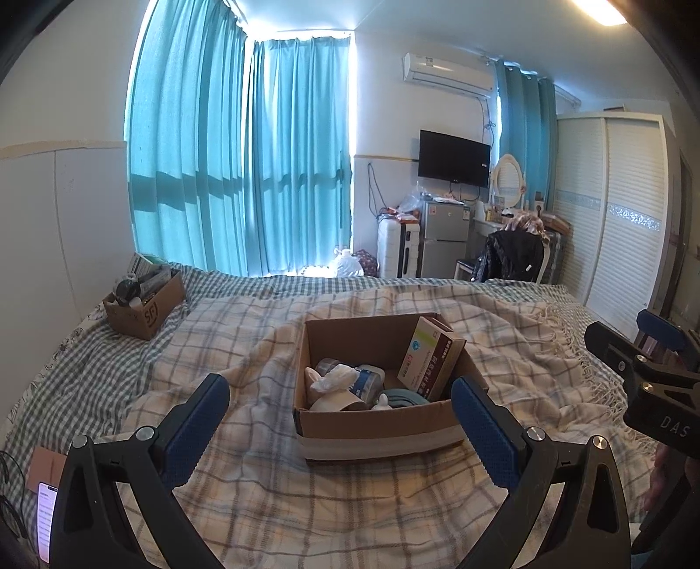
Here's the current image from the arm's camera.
What's the depth of the plaid blanket at x=263, y=495 in this frame in mm?
Approximately 251mm

Am I right that the paper cup at x=337, y=401 is closer to the camera than the teal curtains at x=241, y=153, or not? (Y/N)
Y

Pixel x=439, y=373 is less than 680mm from camera, true? (Y/N)
Y

Range to the open cardboard box at x=376, y=420 in mm?
Approximately 250mm

From where the camera is, is pixel x=253, y=227 the more distant one compared to pixel x=201, y=363? (Y/N)
Y

Tell me if pixel x=371, y=177 is farther away than pixel x=292, y=249. (Y/N)
N

How far apart are the open cardboard box at x=376, y=420 and the plaid blanket at x=263, y=495 in real space, point to point in mm?
Approximately 170mm

Give me the depth of pixel x=348, y=106. Report lengths in mm.
Approximately 1978mm

